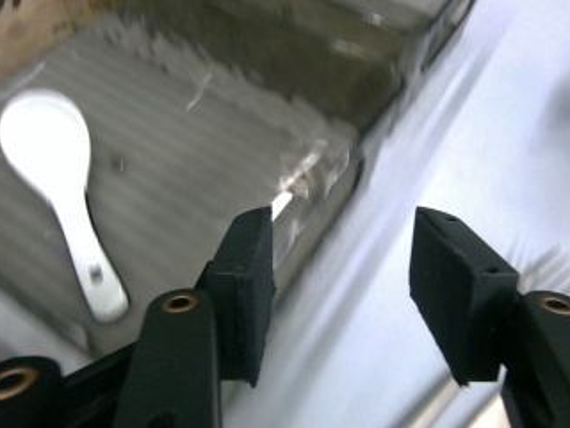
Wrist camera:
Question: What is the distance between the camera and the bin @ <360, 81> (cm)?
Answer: about 17.9 centimeters

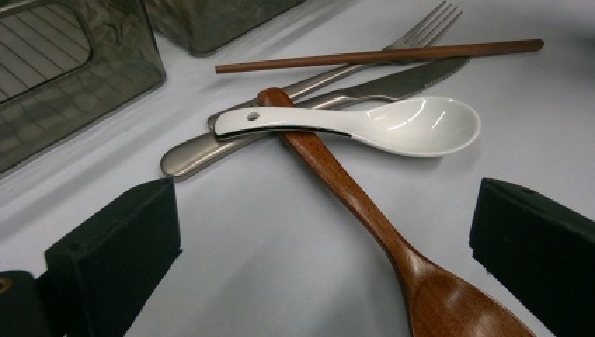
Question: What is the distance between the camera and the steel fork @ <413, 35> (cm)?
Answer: about 23.9 centimeters

